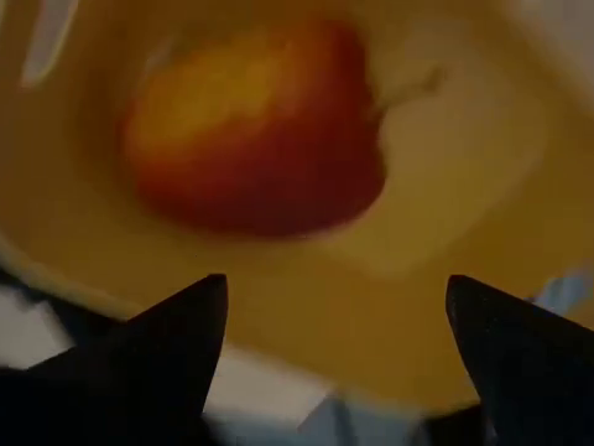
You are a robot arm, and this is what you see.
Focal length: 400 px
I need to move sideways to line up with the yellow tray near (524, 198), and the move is 9.1 cm right.
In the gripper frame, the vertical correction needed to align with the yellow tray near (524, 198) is 0.4 cm up.
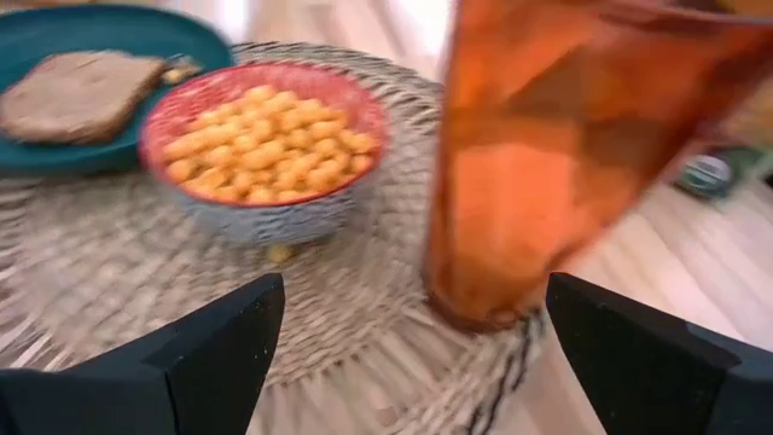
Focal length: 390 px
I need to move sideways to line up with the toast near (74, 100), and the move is 22.0 cm left.
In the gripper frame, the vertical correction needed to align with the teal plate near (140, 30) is 9.0 cm up.
